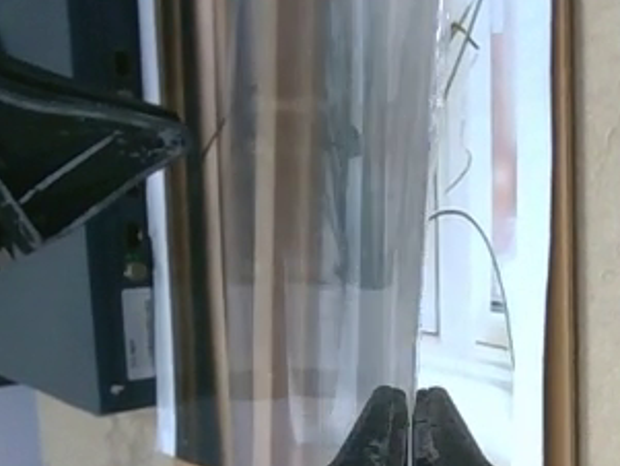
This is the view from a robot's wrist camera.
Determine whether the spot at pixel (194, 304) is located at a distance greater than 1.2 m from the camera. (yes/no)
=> No
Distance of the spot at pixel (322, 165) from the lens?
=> Approximately 0.363 m
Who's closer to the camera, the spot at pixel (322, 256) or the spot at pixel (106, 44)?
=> The spot at pixel (322, 256)
